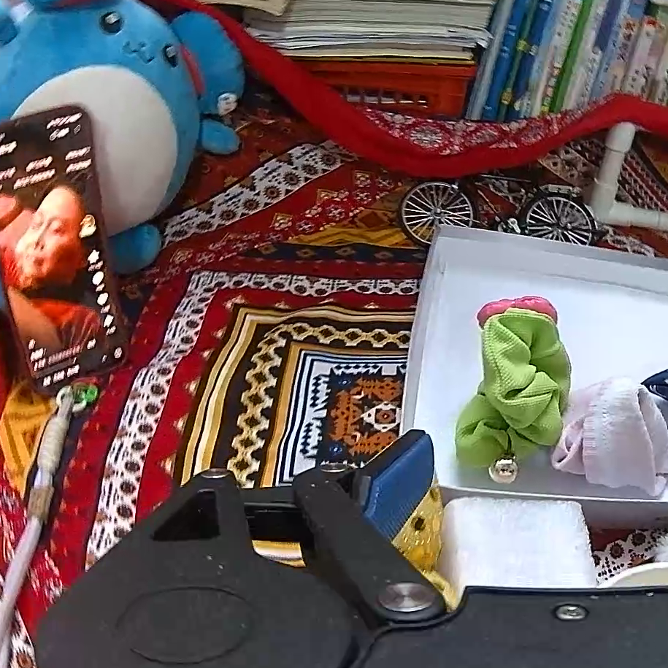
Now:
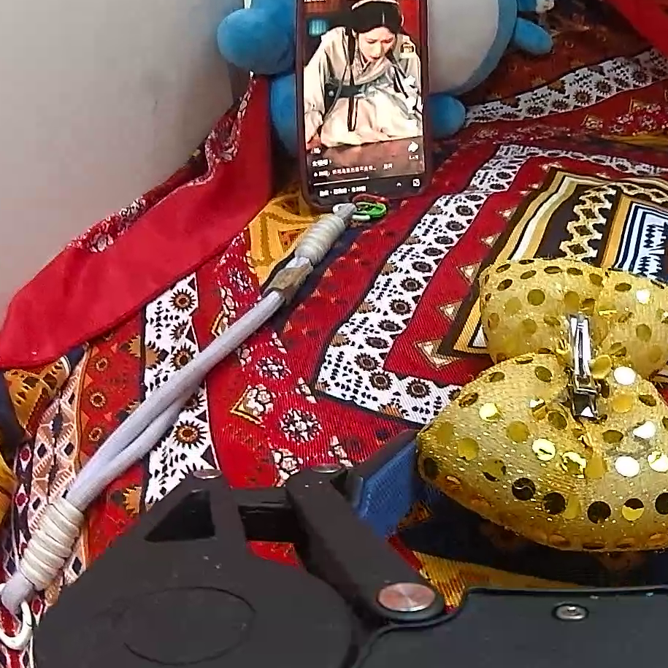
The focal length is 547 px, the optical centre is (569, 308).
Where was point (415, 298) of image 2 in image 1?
[133, 502]
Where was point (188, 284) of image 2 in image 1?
out of view
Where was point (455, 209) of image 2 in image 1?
[150, 390]
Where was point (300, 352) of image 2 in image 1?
[68, 573]
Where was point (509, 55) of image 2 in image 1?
[200, 158]
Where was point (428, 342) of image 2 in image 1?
hidden
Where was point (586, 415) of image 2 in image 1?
hidden
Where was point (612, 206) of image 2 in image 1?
[281, 361]
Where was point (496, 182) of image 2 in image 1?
[185, 334]
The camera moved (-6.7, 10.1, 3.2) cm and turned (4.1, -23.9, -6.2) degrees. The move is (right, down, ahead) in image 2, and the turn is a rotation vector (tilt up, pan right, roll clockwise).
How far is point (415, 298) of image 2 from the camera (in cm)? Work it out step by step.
In image 1: (133, 502)
Lens distortion: too large to triangulate
Depth by eye ≈ 23.5 cm
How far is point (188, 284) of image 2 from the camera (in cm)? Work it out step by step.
In image 1: out of view, so can't triangulate
Depth by eye ≈ 22.3 cm
